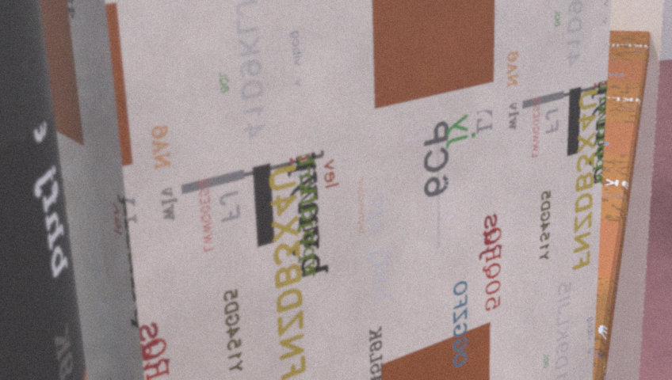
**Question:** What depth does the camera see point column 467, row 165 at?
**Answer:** 301 millimeters

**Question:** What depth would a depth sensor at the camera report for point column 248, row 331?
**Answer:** 271 millimeters

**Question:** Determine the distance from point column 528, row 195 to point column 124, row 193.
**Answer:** 130 millimeters

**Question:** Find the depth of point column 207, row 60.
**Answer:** 244 millimeters

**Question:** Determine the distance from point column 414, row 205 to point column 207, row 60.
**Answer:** 78 millimeters

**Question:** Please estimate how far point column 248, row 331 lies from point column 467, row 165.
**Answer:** 78 millimeters

